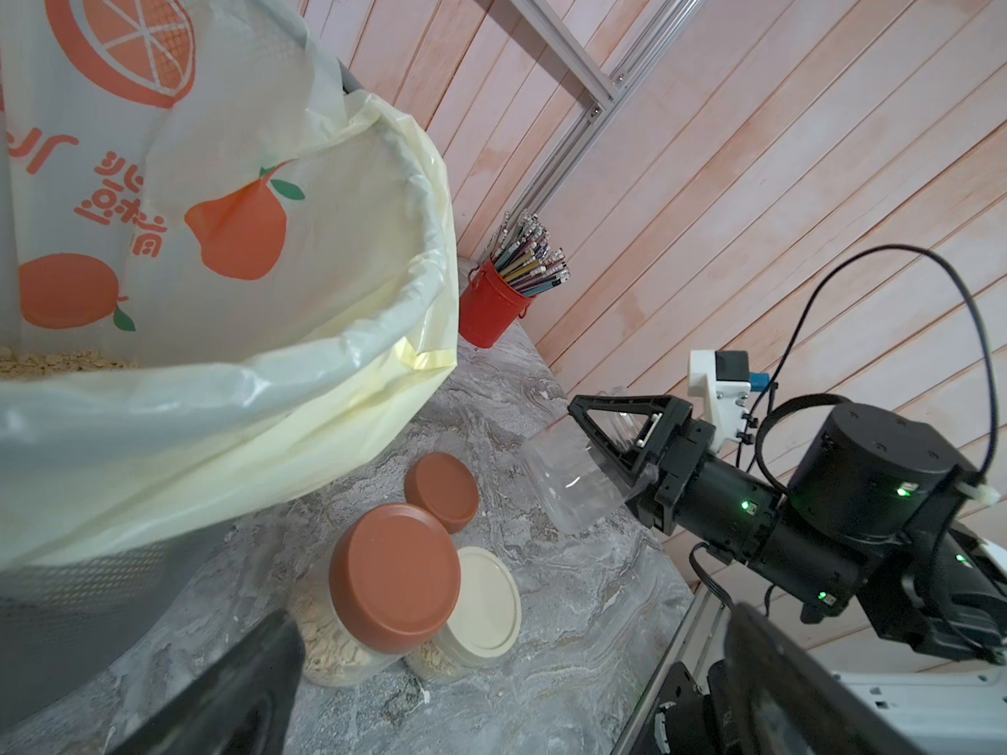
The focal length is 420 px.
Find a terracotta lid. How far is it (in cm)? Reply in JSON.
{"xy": [394, 567], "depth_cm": 25.8}
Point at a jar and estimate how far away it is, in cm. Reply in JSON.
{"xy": [478, 635], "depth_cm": 30.9}
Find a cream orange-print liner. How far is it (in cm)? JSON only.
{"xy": [125, 40], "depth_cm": 18.5}
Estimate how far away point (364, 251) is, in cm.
19.0
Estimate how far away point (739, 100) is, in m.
0.65
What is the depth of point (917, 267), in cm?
56.0
